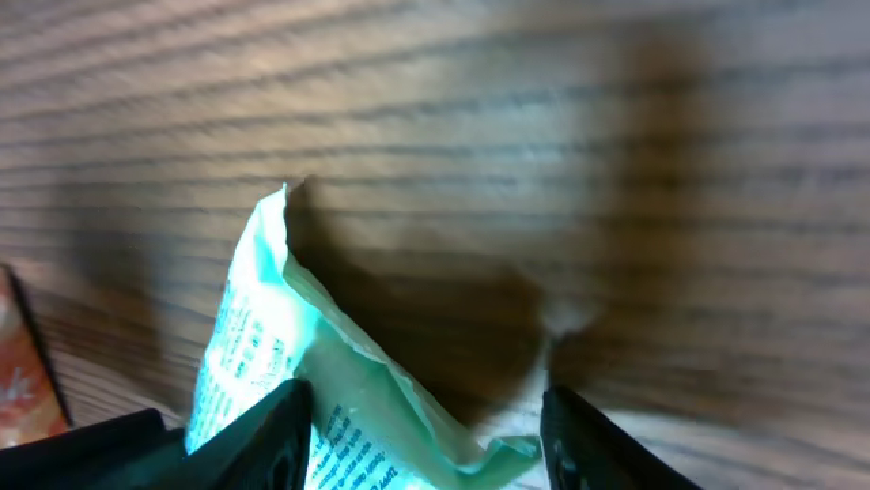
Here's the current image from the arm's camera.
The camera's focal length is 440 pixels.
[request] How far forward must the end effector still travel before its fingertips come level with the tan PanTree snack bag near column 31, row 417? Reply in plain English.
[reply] Looks like 1.9 in.
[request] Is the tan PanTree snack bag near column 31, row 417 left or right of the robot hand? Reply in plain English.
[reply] Left, that's it.
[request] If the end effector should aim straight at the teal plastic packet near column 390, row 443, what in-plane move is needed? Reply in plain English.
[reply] 0.3 in to the left and 0.0 in down to line up with the teal plastic packet near column 390, row 443.
